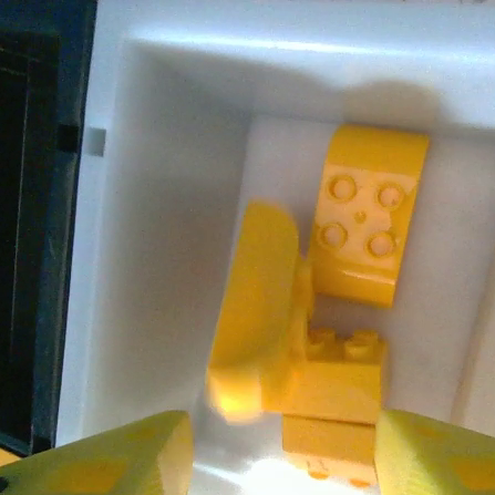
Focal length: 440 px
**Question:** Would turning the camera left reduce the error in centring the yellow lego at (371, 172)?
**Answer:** no

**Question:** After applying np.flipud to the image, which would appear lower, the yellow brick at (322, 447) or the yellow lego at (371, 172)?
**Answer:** the yellow lego

